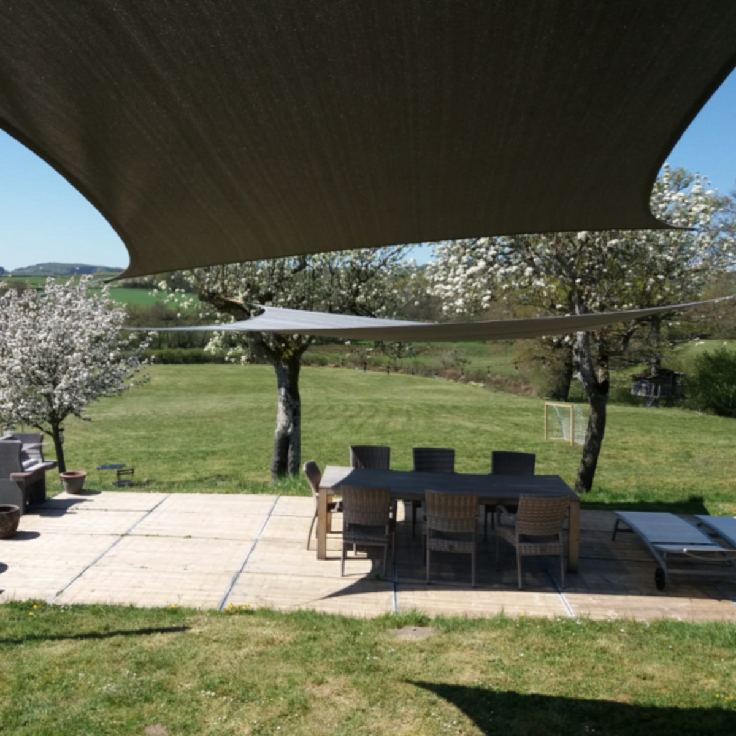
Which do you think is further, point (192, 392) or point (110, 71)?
point (192, 392)

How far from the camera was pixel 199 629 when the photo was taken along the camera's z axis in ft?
16.4

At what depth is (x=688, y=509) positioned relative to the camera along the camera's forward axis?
28.0 feet

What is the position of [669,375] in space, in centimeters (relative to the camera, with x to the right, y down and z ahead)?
(1176, 28, 2914)

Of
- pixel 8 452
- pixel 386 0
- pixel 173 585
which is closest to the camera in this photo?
pixel 386 0

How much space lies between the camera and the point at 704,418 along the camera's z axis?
82.5 feet

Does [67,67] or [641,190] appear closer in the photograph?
[67,67]

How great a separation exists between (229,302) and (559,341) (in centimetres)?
628

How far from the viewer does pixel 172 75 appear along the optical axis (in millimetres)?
2115

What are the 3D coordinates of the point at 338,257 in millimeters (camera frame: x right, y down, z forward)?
(-492, -1821, 12359)

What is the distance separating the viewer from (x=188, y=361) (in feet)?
150

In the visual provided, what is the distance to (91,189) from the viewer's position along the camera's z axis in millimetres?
2965

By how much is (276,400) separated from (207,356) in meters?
11.9

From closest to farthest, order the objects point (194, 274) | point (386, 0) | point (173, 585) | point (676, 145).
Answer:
point (386, 0) → point (676, 145) → point (173, 585) → point (194, 274)

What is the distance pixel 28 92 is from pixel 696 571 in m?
5.66

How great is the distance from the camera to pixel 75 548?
6727 millimetres

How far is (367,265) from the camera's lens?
12289mm

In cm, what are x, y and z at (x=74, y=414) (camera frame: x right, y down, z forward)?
(-483, 76, 1230)

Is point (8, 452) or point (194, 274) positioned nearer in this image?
point (8, 452)

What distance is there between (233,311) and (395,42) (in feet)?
32.8

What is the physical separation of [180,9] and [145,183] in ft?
3.88

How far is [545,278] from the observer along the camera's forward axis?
9797 millimetres

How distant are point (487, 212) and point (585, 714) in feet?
8.78
